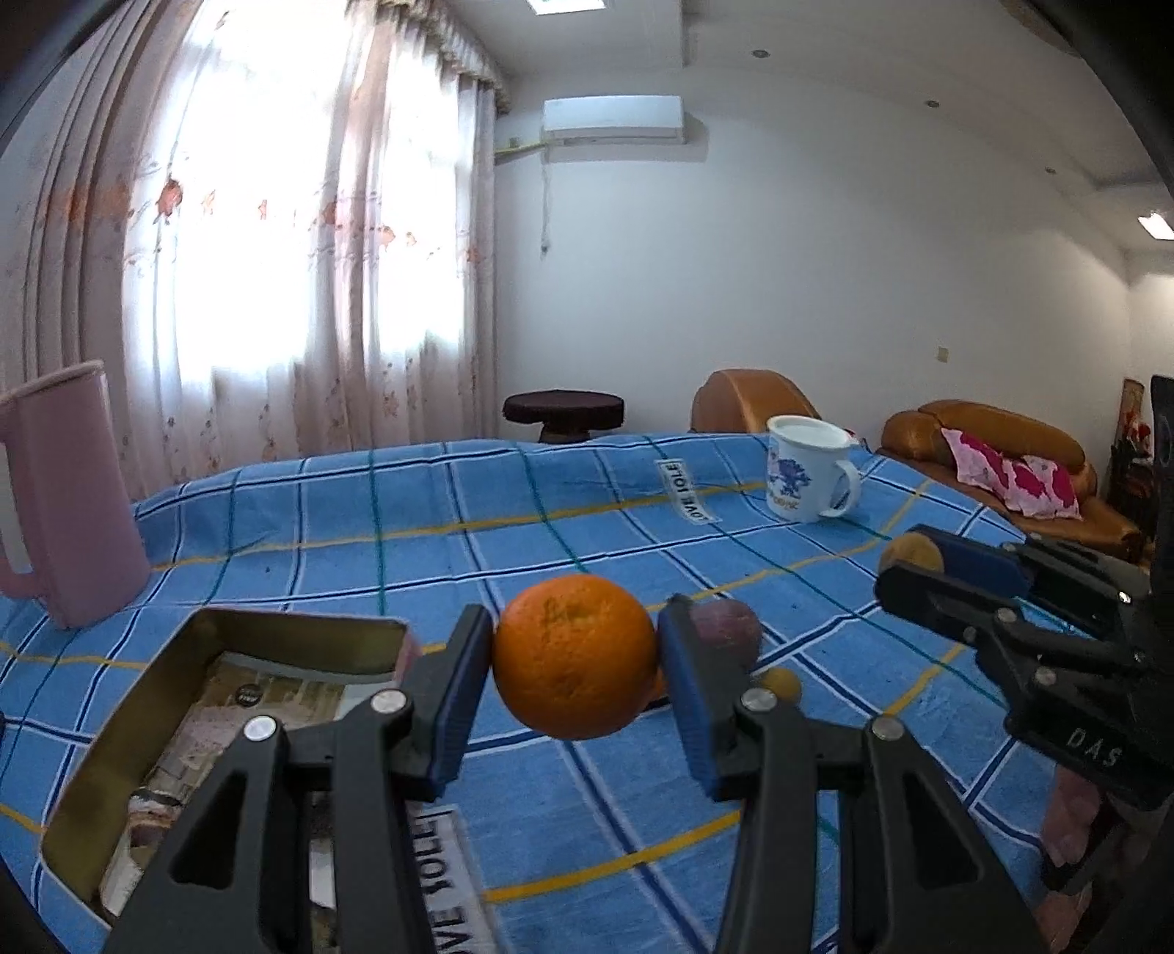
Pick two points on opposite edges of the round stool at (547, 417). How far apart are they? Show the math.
True size ≈ 58.1 cm
Opposite edges: (503, 417), (624, 417)
Size in the image = 624 - 503 = 121 px
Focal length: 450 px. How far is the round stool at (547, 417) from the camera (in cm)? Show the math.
Distance = focal length * true size / size in the image = 450 * 58.1 / 121 = 216.1 cm
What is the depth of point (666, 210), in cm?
210.9
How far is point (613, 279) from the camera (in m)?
2.319
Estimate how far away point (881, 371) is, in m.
2.170
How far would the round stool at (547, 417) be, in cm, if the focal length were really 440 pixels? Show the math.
Distance = focal length * true size / size in the image = 440 * 58.1 / 121 = 211.3 cm
